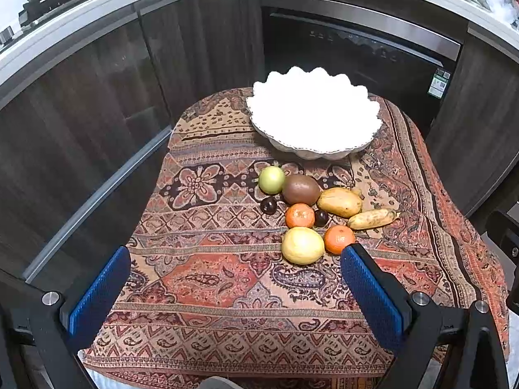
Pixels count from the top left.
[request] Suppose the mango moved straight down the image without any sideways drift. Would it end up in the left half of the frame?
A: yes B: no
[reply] B: no
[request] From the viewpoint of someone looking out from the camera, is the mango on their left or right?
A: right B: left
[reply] A: right
